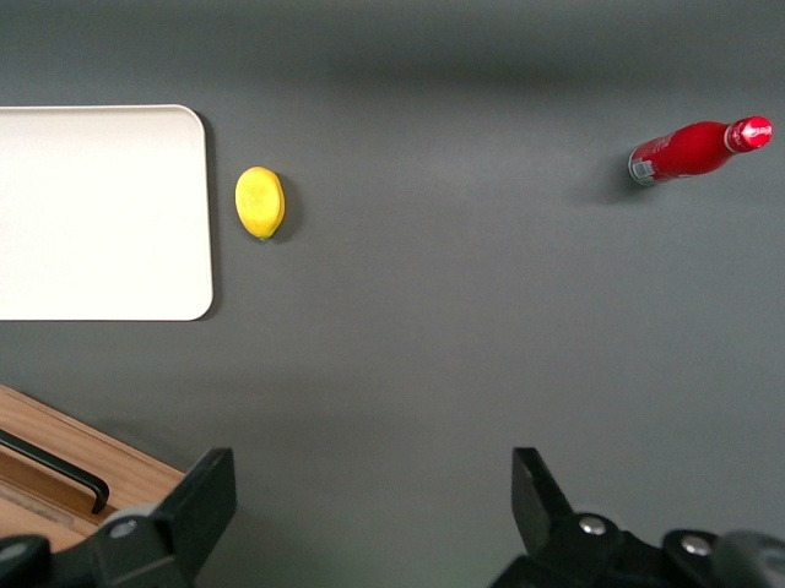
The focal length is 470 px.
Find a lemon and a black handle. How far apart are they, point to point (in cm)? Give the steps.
Lemon: at (258, 192), depth ~ 56.2 cm
Black handle: at (12, 441), depth ~ 51.7 cm
Gap in the image plane ~ 38.4 cm
Depth gap = 56.2 - 51.7 = 4.5 cm
Distance = sqrt(gap in the image plane**2 + depth gap**2) = sqrt(38.4**2 + 4.5**2) = 38.7 cm
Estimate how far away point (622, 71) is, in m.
0.572
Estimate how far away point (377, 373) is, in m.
0.623
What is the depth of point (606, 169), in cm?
58.7
